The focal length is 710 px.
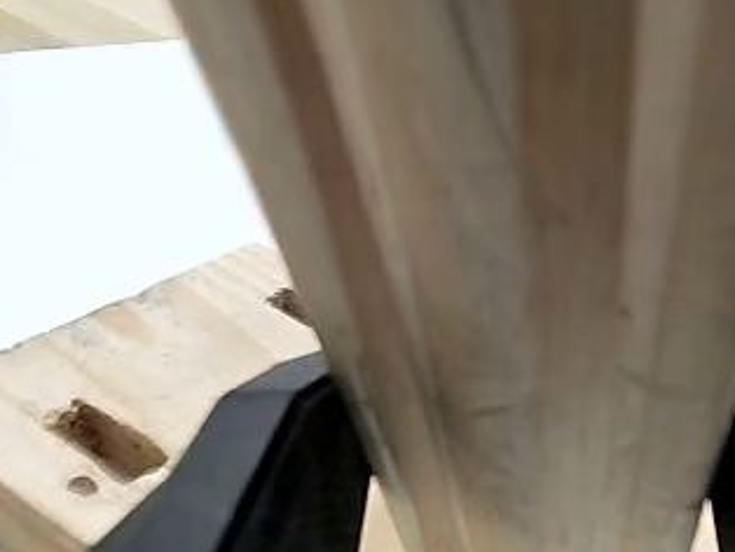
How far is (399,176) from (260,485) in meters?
0.031

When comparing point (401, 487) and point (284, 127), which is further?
point (401, 487)

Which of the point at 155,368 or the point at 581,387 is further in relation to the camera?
the point at 155,368

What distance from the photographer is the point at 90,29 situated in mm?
584

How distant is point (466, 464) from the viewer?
0.247 feet

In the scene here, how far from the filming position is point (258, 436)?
2.81 inches

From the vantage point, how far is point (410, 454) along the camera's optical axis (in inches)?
3.11

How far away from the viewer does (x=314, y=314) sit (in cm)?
7.0

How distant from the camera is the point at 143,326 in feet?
0.860

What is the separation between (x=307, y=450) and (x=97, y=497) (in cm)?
15.1

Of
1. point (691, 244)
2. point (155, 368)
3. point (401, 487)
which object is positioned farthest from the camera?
point (155, 368)

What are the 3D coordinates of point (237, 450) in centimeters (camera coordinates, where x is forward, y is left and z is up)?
(7.0, 1.2, -1.6)

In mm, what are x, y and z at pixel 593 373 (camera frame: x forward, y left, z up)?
(61, -20, -9)

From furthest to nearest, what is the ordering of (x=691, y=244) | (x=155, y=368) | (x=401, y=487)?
(x=155, y=368), (x=401, y=487), (x=691, y=244)

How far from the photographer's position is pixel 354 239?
6.1 centimetres

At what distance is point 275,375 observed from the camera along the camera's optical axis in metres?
0.081

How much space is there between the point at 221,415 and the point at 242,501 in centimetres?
1.2

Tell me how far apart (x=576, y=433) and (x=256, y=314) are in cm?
21.5

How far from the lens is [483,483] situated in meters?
0.076

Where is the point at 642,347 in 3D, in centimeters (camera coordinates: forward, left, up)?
(5.8, -2.4, -0.6)

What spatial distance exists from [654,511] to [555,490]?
0.46 inches
